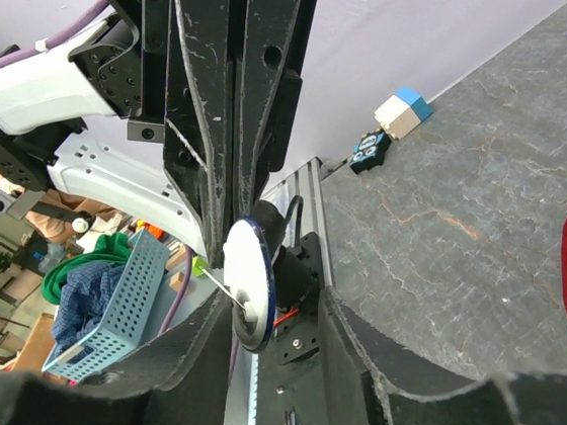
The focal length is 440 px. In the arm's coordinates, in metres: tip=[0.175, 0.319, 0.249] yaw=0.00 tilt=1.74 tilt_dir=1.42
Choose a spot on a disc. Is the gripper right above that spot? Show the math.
Disc: pixel (247, 268)
Going straight down, the gripper lands at: (274, 293)
Offset right in the picture ≈ -0.001 m
Offset up in the picture ≈ 0.003 m
Picture right, in the arm's axes = (cos(yaw), sin(yaw)) = (cos(0.00), sin(0.00)) = (1.000, 0.000)
Picture up, in the arm's axes = (-sin(yaw), cos(yaw)) = (0.000, 1.000)
Move = offset right * picture right + offset up * picture up = -0.001 * (1.000, 0.000) + 0.003 * (0.000, 1.000) = (-0.001, 0.003) m
New position = tip + move = (0.175, 0.319) + (-0.001, 0.003) = (0.174, 0.322) m
Length of the move = sqrt((-0.001)^2 + 0.003^2) = 0.003 m
Lined up (within 0.02 m)? 0.003 < 0.02, so yes
